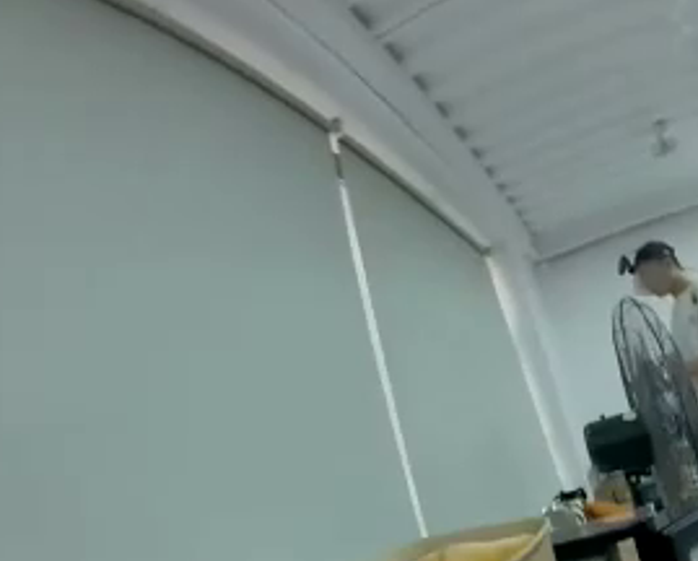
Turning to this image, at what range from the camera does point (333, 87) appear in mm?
1639

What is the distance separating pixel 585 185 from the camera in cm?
281.9

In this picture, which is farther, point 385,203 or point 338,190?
point 385,203

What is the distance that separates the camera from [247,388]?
900mm

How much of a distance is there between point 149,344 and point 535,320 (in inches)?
97.49

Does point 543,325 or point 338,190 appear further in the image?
point 543,325

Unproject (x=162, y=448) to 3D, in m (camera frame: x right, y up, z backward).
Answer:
(-0.357, -0.274, -0.690)

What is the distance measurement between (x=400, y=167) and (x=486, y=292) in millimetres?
1074

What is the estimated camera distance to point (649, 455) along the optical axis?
742mm

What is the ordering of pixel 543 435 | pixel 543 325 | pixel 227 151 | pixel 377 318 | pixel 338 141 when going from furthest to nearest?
pixel 543 325 > pixel 543 435 > pixel 338 141 > pixel 377 318 > pixel 227 151

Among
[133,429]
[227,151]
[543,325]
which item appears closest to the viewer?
[133,429]

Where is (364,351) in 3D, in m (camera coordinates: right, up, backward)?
(0.045, -0.226, -1.292)

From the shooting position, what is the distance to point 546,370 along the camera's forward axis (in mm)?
2459

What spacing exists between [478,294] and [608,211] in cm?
173.1

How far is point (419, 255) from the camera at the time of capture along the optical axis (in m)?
1.959

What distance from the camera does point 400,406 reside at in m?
1.300

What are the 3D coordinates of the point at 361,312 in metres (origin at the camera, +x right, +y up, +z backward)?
(0.042, -0.107, -1.377)

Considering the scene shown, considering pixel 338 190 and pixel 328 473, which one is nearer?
pixel 328 473

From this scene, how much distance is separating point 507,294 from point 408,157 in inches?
50.74

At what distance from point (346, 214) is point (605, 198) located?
2.541 m

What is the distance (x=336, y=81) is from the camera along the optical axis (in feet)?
5.370

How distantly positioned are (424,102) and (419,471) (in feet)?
5.780

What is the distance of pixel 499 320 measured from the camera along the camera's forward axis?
8.449ft
